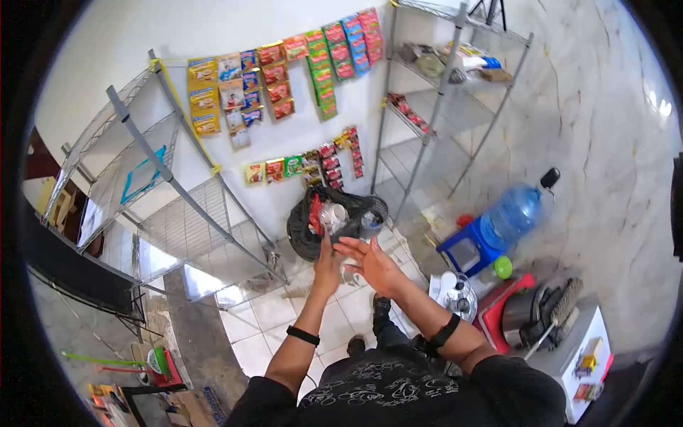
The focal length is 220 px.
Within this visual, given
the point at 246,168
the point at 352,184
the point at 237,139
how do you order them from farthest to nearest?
the point at 352,184
the point at 246,168
the point at 237,139

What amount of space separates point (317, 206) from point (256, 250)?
425mm

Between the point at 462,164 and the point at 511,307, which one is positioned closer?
the point at 511,307

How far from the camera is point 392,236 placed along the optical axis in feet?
5.355

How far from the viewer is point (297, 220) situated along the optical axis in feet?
3.484

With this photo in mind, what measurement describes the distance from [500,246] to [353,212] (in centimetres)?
91.1

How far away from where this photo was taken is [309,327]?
0.439 meters

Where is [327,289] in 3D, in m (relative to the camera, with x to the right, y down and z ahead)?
(-0.065, 0.190, 0.484)

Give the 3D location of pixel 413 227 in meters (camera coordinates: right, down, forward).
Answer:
(0.448, 0.153, 1.664)

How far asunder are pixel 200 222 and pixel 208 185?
18.7 centimetres

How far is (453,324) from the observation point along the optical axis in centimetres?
35.4

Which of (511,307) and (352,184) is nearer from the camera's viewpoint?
(511,307)

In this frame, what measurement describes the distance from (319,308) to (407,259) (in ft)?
3.836

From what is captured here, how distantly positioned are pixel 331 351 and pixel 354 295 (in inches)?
16.76

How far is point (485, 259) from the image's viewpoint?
1.188 m

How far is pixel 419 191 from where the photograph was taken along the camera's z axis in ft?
5.553

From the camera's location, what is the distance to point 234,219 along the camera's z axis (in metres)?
1.078

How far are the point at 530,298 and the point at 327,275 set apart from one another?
1028mm

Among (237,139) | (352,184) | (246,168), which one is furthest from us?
(352,184)

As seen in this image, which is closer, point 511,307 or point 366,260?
point 366,260

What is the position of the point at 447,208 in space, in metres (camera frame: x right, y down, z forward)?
(0.776, 0.004, 1.726)

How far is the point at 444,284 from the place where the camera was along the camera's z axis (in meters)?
1.139

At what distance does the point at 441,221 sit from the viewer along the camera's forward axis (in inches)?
66.19
